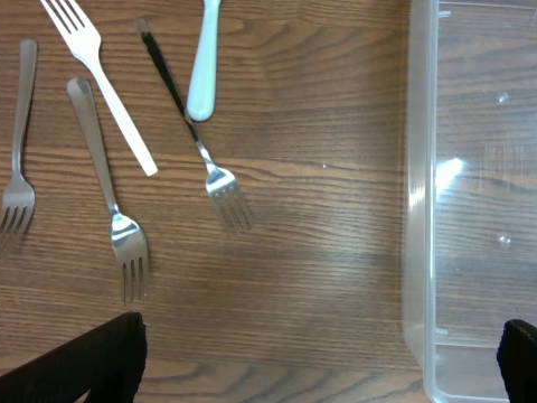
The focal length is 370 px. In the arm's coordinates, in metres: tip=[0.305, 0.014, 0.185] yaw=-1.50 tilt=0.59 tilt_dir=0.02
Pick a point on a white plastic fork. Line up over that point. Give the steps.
White plastic fork: pixel (78, 31)
Where the gripper would land: (314, 278)
Offset right in the image ≈ -0.201 m
Offset up in the image ≈ 0.202 m
Image right, in the arm's axes = (cos(yaw), sin(yaw)) = (cos(-1.50), sin(-1.50)) = (0.071, -0.997)
Image up, in the arm's axes = (-sin(yaw), cos(yaw)) = (0.997, 0.071)
Move = offset right × image right + offset up × image up = -0.201 × (0.071, -0.997) + 0.202 × (0.997, 0.071) = (0.187, 0.215) m
Target = tip + move = (0.305, 0.014) + (0.187, 0.215) = (0.492, 0.229) m
Distance to move = √(0.187² + 0.215²) = 0.285 m
Lined up before moving (within 0.02 m)? 0.285 ≥ 0.02, so no
